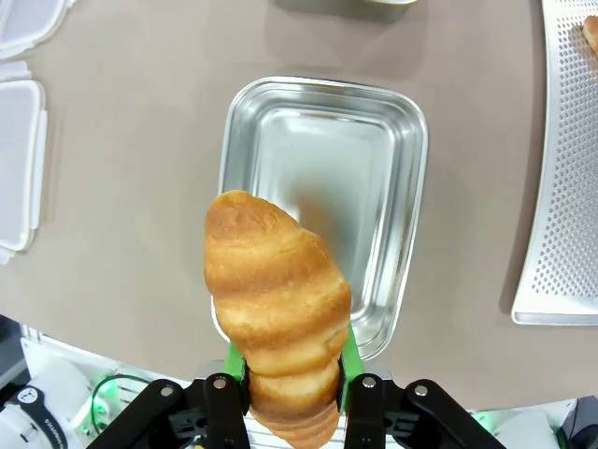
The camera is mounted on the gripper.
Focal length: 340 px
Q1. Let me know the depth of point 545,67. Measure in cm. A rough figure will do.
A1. 22 cm.

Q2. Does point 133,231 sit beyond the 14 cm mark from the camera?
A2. Yes.

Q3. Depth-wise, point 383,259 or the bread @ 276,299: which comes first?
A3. The bread @ 276,299.

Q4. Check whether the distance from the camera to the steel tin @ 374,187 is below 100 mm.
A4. No.

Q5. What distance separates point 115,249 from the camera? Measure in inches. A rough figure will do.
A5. 11 in.

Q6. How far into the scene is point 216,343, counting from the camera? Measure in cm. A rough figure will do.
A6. 30 cm.

